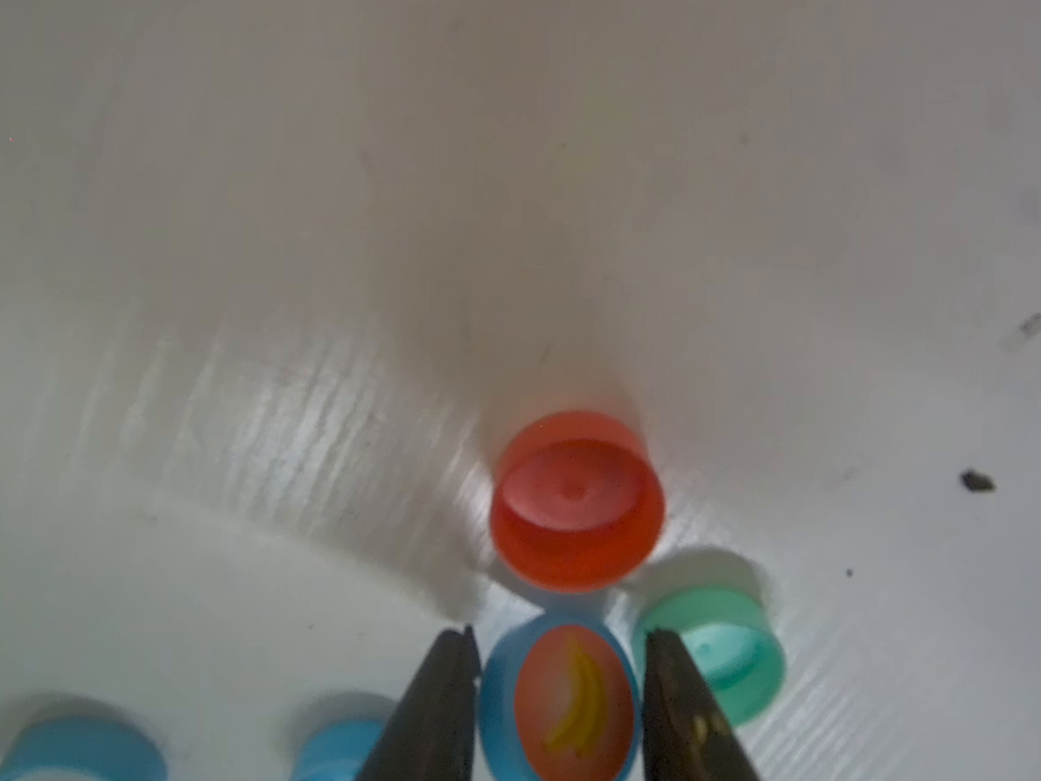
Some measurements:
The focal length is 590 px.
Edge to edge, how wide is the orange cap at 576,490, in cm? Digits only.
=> 2.6
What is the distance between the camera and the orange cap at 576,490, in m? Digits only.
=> 0.092
